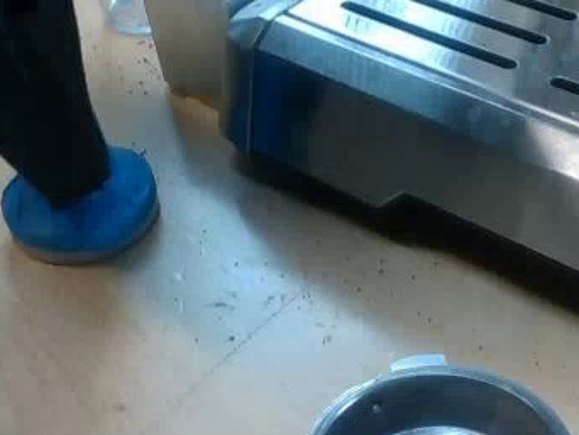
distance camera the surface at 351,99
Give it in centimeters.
31.3 cm
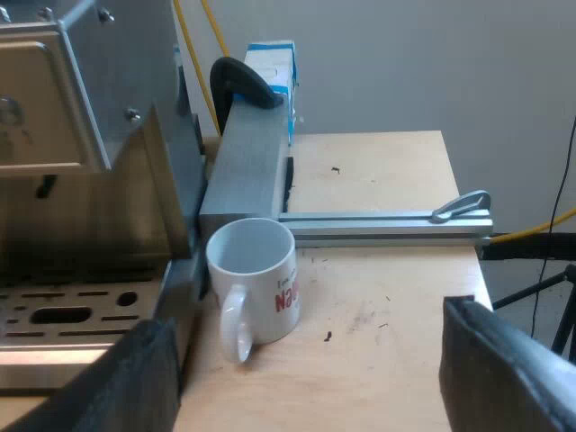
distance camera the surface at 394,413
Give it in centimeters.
46.8 cm
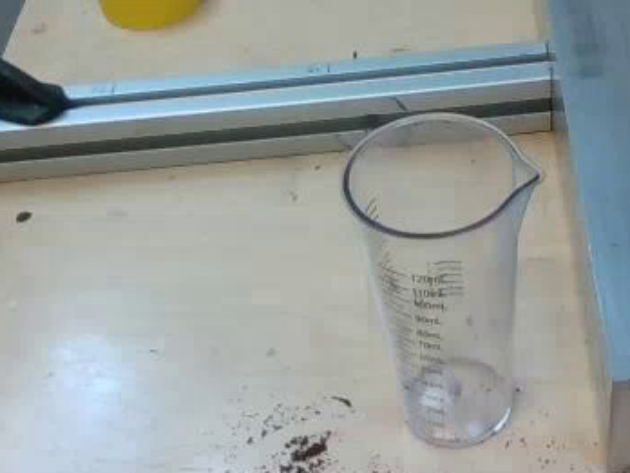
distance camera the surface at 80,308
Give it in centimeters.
46.7 cm
